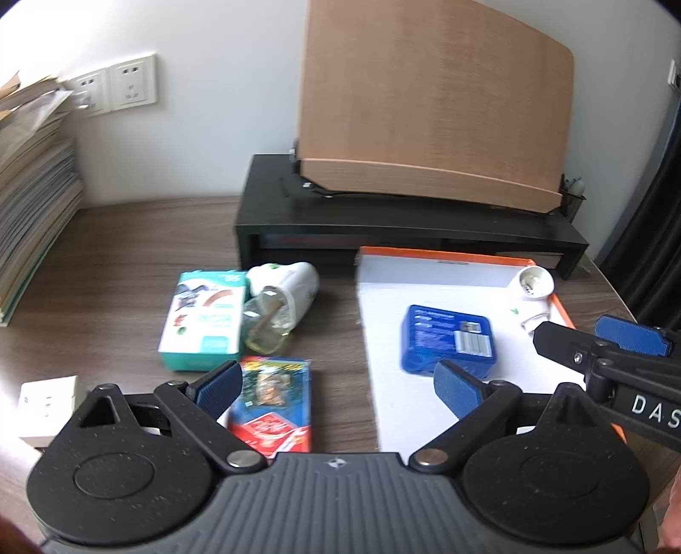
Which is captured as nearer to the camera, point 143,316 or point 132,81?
point 143,316

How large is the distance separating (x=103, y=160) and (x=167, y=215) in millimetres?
179

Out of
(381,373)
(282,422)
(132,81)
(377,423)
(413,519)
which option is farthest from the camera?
(132,81)

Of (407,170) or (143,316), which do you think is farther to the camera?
(407,170)

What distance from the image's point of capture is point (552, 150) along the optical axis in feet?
1.176

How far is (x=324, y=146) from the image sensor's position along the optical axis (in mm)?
330

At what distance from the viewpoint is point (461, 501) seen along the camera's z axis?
0.046 metres

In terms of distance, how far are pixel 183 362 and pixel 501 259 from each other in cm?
36.8

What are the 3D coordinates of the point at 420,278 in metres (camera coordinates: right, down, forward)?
(0.096, -0.014, 0.367)

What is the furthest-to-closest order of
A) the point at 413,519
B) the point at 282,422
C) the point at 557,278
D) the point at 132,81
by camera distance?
the point at 557,278
the point at 132,81
the point at 282,422
the point at 413,519

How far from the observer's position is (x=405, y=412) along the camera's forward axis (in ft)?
0.839

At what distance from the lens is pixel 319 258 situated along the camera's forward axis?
391 mm

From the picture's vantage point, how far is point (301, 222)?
0.309m

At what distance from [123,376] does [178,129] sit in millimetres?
370

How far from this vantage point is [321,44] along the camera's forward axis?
0.268m

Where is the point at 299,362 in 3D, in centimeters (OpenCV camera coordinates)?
(-3.4, 6.0, 26.4)

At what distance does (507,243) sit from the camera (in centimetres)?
38.3

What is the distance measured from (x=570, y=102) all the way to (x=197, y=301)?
1.857 feet

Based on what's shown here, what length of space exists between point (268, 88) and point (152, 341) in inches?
14.63

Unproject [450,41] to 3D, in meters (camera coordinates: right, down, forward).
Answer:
(0.133, -0.298, 0.275)

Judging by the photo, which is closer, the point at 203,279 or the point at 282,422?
the point at 282,422

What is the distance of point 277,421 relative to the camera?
22.3 cm

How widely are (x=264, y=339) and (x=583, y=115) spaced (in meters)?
0.715
